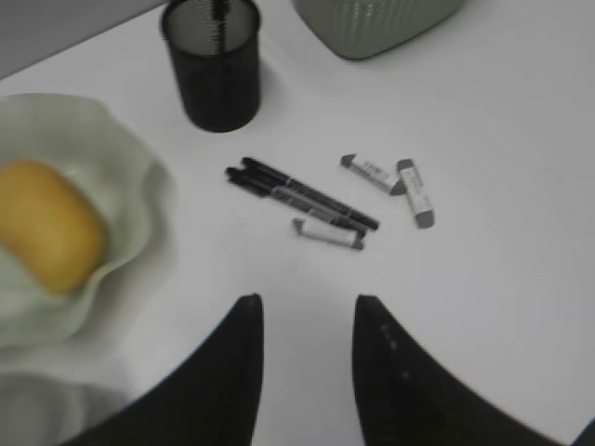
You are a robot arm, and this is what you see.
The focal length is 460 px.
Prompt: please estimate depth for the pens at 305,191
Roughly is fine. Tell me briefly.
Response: The distance between the lens and the pens at 305,191 is 16in.

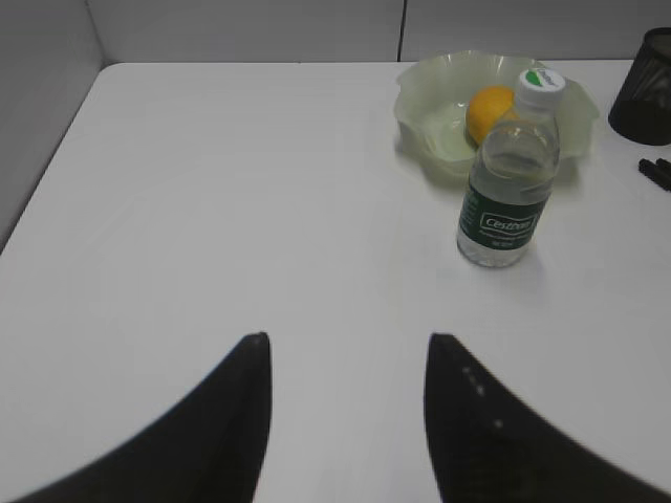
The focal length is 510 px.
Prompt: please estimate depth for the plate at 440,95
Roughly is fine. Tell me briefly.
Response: The distance between the lens and the plate at 440,95 is 24in.

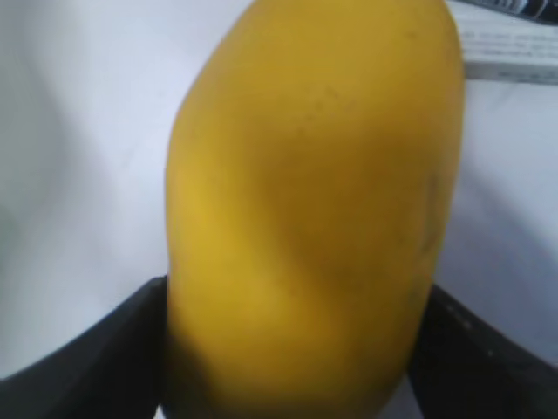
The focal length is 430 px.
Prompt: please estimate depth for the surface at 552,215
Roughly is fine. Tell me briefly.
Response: The distance between the lens and the surface at 552,215 is 5in.

